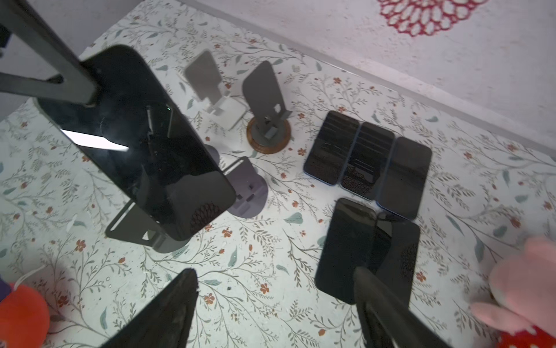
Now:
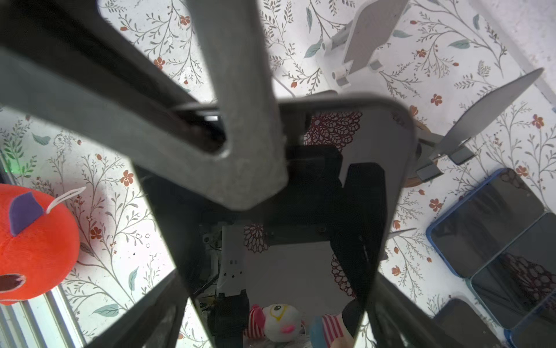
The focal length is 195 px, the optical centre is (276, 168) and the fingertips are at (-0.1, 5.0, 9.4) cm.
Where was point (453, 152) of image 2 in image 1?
[280, 115]
